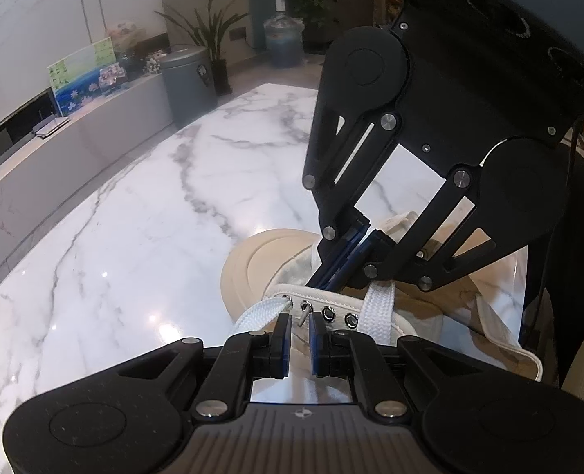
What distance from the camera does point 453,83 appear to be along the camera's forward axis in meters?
0.099

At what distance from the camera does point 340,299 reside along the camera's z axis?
0.147m

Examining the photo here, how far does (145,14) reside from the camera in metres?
1.209

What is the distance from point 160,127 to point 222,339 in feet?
4.870

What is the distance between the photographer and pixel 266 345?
0.111m

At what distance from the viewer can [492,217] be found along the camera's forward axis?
0.335 feet

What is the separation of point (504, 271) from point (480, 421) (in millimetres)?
277

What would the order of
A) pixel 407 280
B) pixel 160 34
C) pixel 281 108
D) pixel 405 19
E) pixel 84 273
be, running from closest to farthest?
1. pixel 405 19
2. pixel 407 280
3. pixel 84 273
4. pixel 281 108
5. pixel 160 34

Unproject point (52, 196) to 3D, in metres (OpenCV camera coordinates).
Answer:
(-1.070, -0.191, 1.043)

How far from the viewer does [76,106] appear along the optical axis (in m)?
1.131

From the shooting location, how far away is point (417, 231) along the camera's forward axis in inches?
4.80

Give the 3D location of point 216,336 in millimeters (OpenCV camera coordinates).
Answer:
(-62, 81, 237)

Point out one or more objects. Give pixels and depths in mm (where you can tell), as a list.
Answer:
- cream toe cap [251, 269]: 206 mm
- white canvas shoe [427, 327]: 183 mm
- glossy marble table [153, 220]: 342 mm
- flat white lace [378, 314]
- grey counter [50, 159]: 977 mm

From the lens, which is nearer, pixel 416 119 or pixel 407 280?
pixel 416 119

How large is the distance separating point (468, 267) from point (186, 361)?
113 millimetres

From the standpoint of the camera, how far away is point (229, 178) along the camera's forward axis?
38.7 centimetres

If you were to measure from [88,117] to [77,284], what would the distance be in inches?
46.54

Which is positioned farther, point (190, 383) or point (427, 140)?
point (427, 140)
